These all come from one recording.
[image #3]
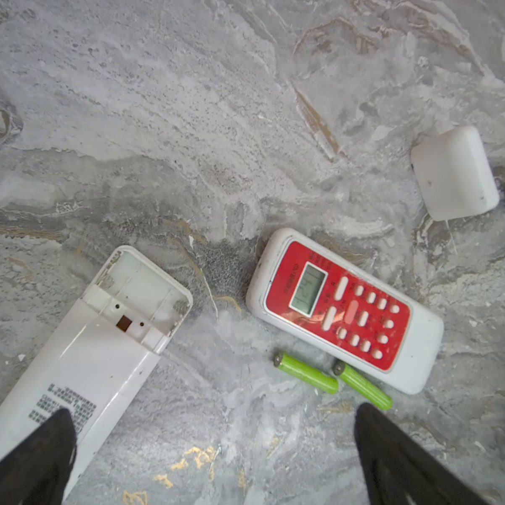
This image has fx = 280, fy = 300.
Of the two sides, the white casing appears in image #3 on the right.
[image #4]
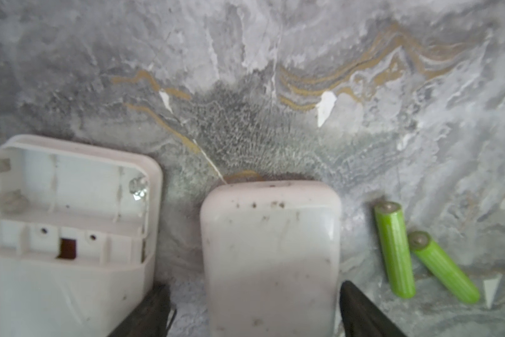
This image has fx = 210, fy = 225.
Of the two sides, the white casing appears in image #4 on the left.
